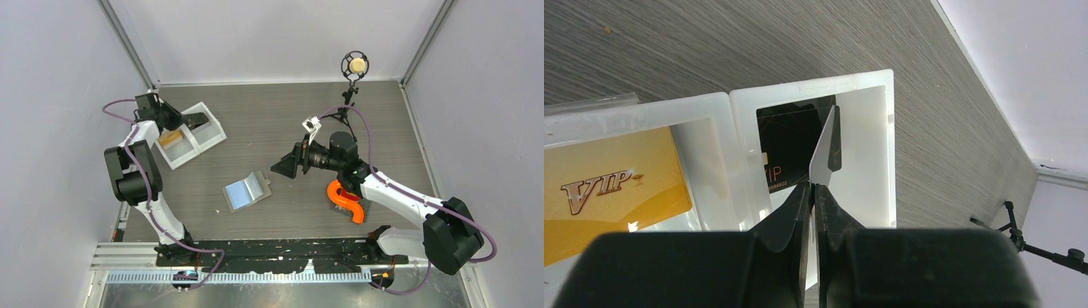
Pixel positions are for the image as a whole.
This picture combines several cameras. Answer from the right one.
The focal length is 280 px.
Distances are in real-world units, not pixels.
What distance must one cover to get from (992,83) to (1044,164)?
1.416 ft

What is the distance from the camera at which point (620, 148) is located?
138mm

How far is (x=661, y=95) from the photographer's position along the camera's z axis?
0.18 meters

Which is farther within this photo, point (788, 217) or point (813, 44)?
point (813, 44)

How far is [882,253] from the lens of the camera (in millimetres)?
33

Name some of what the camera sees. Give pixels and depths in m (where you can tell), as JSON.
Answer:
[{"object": "white tray", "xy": [878, 80], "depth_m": 0.187}, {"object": "orange VIP card", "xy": [608, 187], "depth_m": 0.138}, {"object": "black VIP card", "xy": [787, 144], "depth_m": 0.196}, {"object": "thin card", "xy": [825, 154]}]

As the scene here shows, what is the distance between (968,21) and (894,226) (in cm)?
31.0

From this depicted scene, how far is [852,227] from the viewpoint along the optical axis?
87 millimetres

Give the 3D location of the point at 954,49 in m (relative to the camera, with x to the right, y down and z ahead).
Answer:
(0.197, -0.149, 0.390)

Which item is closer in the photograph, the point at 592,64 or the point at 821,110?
the point at 592,64

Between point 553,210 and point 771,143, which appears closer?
point 553,210

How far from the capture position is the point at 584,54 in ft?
0.49

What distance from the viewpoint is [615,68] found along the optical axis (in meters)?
0.16

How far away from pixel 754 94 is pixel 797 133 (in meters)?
0.07

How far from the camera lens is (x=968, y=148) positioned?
18.69 inches

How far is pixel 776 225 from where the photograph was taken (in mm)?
88

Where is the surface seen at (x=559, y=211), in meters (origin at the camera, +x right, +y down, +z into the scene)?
(-0.120, 0.026, 0.128)

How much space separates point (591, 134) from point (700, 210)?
97 mm
